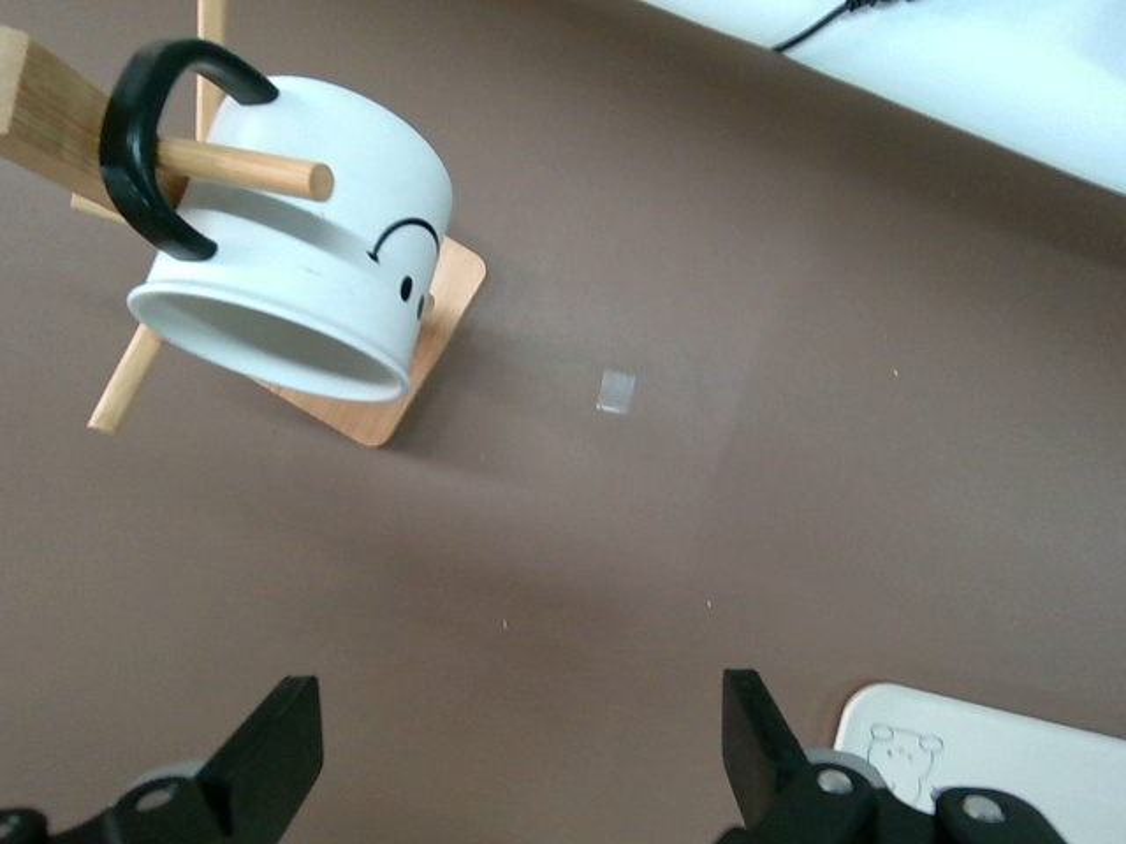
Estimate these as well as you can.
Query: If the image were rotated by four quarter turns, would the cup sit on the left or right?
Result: Left.
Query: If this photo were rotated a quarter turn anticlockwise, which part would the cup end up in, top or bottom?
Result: Bottom.
